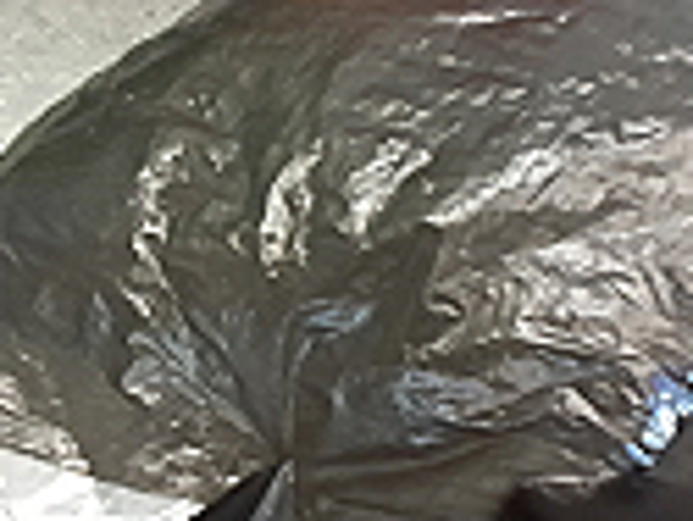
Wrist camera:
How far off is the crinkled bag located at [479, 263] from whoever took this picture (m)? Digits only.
0.122
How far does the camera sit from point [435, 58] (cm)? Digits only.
12.9
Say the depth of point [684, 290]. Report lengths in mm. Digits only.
120
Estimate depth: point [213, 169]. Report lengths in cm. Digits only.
13.6
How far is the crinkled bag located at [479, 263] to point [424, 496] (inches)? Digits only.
2.4
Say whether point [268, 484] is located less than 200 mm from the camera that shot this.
yes
